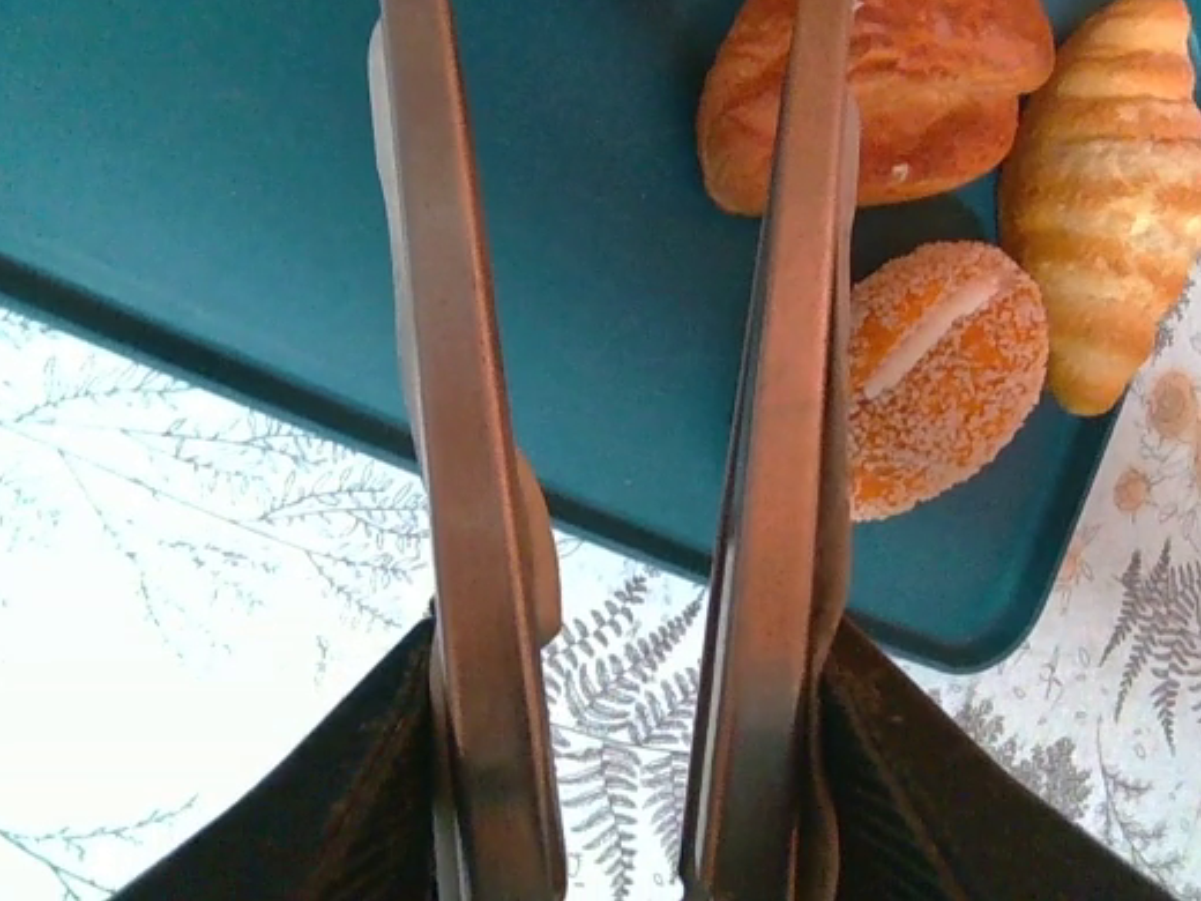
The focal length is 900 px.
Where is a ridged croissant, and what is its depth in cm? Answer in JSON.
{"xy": [1116, 188], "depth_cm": 27.3}
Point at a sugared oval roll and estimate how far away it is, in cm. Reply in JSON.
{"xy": [941, 373], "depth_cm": 23.6}
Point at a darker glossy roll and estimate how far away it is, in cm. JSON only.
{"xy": [883, 107], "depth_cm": 25.0}
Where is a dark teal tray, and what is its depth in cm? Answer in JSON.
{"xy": [144, 72], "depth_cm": 20.3}
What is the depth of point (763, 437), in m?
0.086
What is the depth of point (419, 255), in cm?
8.6
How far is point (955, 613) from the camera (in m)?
0.318
